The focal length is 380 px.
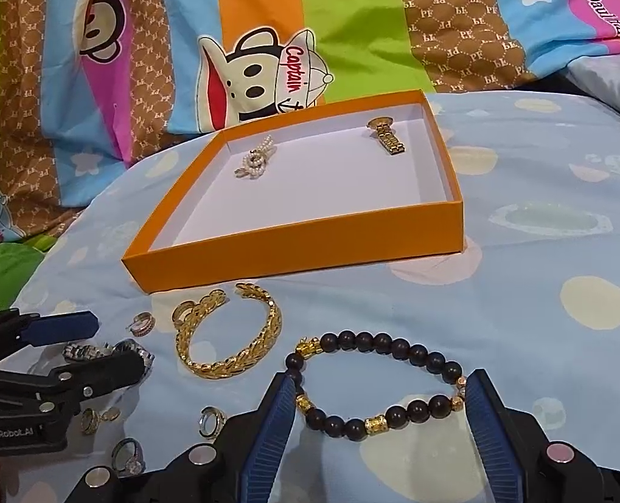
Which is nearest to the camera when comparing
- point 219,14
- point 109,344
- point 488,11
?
point 109,344

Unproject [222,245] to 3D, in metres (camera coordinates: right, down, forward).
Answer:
(-0.048, -0.004, 0.205)

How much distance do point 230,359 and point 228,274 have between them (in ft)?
0.206

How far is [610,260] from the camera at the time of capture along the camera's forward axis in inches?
5.85

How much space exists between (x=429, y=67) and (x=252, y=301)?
43.4cm

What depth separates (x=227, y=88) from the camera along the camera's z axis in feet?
1.733

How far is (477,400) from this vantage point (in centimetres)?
9.6

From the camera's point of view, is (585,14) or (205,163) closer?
(205,163)

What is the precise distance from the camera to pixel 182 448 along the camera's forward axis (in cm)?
14.4

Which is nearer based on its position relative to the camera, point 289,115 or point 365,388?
point 365,388

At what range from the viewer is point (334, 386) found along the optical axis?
0.147 m

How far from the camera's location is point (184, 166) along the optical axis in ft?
1.357

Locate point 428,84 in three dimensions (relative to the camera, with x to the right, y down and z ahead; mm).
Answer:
(153, -235, 466)

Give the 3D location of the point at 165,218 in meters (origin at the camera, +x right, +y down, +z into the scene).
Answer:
(-0.112, -0.026, 0.276)

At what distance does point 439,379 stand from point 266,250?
112 mm

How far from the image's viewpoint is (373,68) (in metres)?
0.497

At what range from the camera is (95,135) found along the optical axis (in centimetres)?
60.9

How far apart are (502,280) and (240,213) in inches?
7.72

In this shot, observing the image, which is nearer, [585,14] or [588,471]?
[588,471]

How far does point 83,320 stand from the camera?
0.225 m

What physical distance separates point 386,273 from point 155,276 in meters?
0.145

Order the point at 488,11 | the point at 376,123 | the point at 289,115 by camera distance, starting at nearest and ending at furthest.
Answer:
1. the point at 376,123
2. the point at 289,115
3. the point at 488,11
